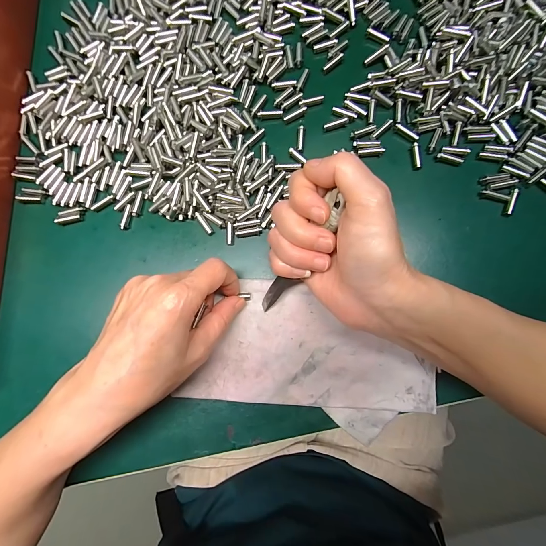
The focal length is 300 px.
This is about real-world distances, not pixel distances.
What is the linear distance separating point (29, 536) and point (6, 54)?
0.365 m

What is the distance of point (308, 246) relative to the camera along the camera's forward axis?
181 mm

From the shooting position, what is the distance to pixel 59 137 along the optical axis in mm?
253

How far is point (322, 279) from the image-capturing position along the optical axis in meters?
0.194

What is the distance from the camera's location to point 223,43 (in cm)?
26.0

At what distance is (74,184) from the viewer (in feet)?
0.821

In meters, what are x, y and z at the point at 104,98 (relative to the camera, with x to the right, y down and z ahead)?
(-0.144, -0.149, 0.258)

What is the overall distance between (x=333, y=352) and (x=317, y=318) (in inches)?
1.08

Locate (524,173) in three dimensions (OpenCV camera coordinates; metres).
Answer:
(0.191, -0.076, 0.228)

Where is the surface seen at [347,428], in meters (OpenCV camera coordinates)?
(0.054, 0.113, 0.217)

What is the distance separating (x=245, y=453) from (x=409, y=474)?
0.682 feet

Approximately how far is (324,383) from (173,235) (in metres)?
0.165

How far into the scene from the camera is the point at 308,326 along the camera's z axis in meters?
0.227

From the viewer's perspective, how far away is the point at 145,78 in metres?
0.259

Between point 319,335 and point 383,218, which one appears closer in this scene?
point 383,218

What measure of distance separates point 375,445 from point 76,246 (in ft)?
1.366

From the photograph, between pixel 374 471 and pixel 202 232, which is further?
pixel 374 471

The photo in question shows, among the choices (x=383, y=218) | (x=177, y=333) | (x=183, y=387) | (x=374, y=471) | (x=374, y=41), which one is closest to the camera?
(x=383, y=218)

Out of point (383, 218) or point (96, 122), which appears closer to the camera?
point (383, 218)

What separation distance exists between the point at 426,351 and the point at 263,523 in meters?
0.240

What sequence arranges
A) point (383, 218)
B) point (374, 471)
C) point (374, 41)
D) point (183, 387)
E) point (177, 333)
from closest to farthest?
1. point (383, 218)
2. point (177, 333)
3. point (183, 387)
4. point (374, 41)
5. point (374, 471)

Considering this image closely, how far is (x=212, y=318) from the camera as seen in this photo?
207 millimetres

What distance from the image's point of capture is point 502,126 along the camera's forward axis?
0.236m
